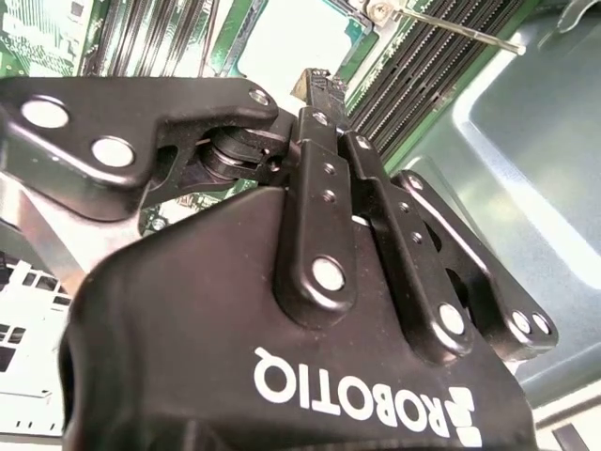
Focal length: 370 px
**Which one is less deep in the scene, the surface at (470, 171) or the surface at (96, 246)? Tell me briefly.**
The closer one is the surface at (96, 246).

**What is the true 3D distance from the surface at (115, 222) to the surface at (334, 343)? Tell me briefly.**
Close to 51mm.

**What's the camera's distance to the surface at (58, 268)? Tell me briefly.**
About 72mm.

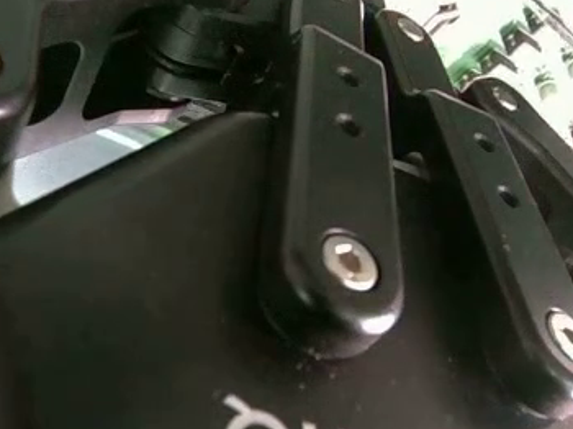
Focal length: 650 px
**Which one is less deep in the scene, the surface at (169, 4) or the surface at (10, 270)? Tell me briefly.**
The closer one is the surface at (10, 270).

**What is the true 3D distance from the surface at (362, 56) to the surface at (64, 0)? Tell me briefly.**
Close to 47mm.

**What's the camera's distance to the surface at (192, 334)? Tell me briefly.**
About 66mm.

